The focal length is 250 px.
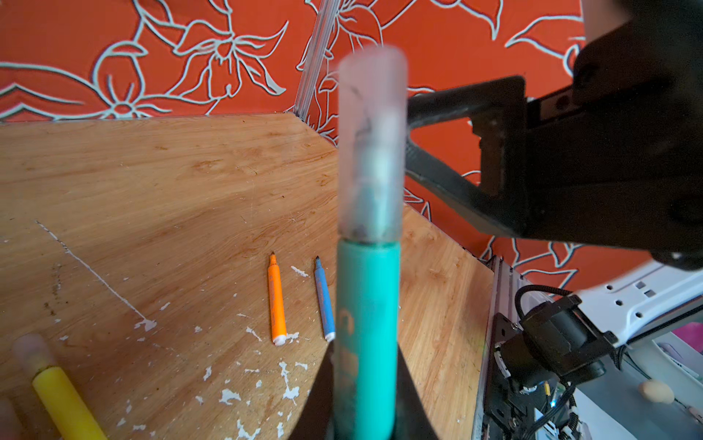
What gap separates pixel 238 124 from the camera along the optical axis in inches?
23.15

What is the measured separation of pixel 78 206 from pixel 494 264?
30.78 inches

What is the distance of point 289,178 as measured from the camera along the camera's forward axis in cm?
52.5

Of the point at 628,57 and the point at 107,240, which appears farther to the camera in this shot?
the point at 107,240

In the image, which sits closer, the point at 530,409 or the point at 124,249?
the point at 124,249

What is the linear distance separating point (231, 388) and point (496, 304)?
491 mm

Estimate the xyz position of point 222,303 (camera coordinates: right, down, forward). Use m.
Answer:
(-0.160, 0.102, 0.293)

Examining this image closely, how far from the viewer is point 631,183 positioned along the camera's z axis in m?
0.078

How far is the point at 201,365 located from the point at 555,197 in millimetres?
311

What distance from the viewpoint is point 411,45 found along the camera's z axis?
61.5cm

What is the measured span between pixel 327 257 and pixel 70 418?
11.40 inches

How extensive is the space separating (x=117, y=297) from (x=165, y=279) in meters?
0.041

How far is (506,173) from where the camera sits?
4.17 inches

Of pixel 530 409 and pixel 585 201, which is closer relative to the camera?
pixel 585 201

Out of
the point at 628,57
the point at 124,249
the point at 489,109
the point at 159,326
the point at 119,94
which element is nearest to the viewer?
the point at 628,57

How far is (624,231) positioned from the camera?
78 millimetres

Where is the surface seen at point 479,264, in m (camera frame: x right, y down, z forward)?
(0.291, 0.117, 0.592)

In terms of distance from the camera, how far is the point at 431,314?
0.417 metres

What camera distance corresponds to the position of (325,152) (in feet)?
2.207

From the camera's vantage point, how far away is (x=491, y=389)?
0.353m

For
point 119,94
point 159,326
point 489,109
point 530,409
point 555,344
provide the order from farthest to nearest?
point 119,94 > point 530,409 > point 555,344 > point 159,326 > point 489,109

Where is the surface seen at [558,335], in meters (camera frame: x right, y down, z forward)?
(0.256, 0.148, 0.315)
